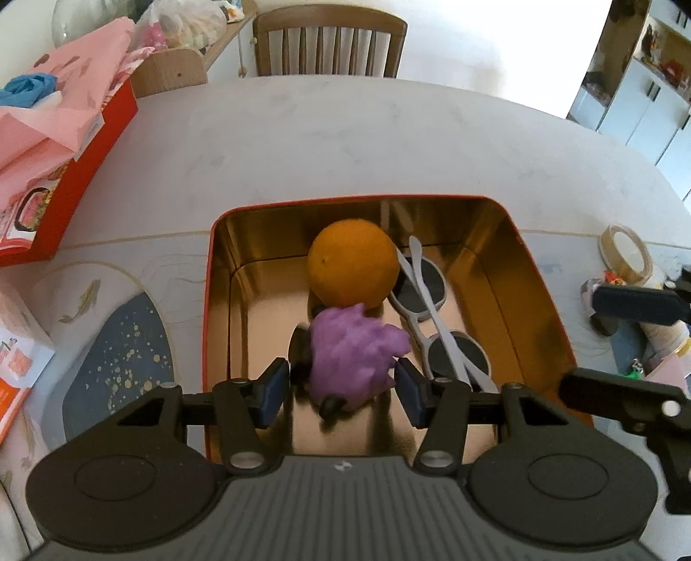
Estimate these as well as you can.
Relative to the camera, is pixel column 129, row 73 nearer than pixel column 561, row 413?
nope

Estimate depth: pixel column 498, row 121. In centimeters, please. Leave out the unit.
37.5

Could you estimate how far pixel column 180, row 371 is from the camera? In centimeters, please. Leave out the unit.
18.3

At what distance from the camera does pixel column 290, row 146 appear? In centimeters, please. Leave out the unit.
30.4

